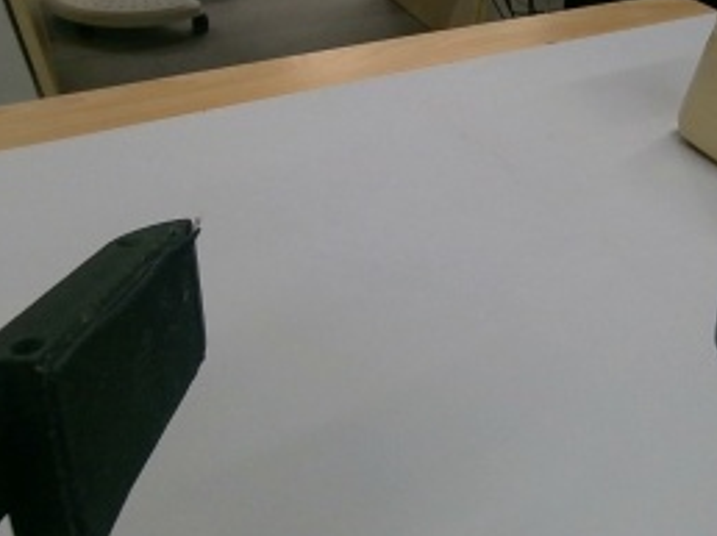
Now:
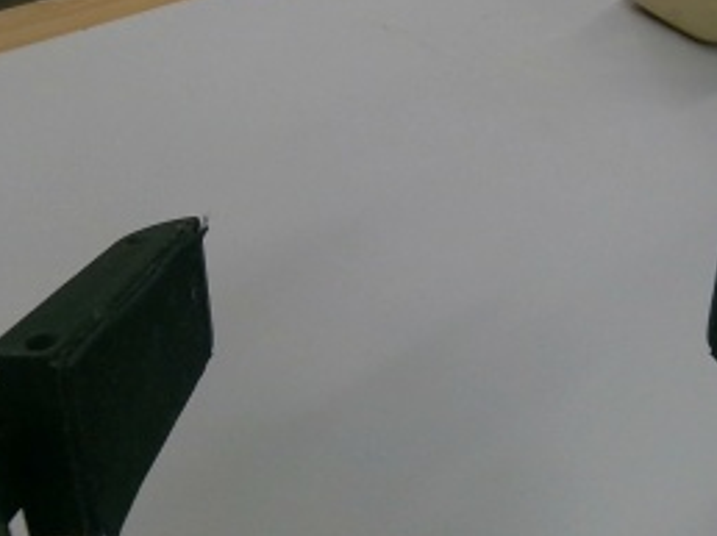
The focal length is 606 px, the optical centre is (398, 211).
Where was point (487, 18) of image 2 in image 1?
[551, 136]
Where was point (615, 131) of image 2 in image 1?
[664, 250]
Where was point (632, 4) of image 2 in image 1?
[680, 137]
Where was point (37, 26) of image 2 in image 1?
[156, 100]
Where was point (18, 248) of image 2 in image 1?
hidden
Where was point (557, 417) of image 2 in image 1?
[609, 500]
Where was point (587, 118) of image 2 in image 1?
[639, 235]
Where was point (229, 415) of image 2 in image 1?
[325, 462]
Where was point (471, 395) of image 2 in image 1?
[534, 471]
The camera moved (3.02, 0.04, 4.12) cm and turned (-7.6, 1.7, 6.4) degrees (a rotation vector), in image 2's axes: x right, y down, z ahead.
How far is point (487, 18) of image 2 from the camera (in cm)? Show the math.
Same point in image 1: (551, 136)
Lens distortion: small
Without the rotation = (551, 136) rotated by (7.6, -1.7, -6.4) degrees = (522, 37)
Parallax in x = 522 - 487 = 35 px
Pixels from centre = 522 - 398 = 124 px
Depth = (focal length * move right - pixels from centre * move ahead) / parallax = (606 * 3.02 - 124 * 4.12) / 35 = (1830.12 - 510.88) / 35 = 1319.24 / 35 = 37.7 cm
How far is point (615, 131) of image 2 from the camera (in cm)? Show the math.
Same point in image 1: (664, 250)
Lens distortion: small
Without the rotation = (664, 250) rotated by (7.6, -1.7, -6.4) degrees = (642, 141)
Parallax in x = 642 - 615 = 27 px
Pixels from centre = 642 - 398 = 244 px
Depth = (focal length * move right - pixels from centre * move ahead) / parallax = (606 * 3.02 - 244 * 4.12) / 27 = (1830.12 - 1005.28) / 27 = 824.84 / 27 = 30.5 cm
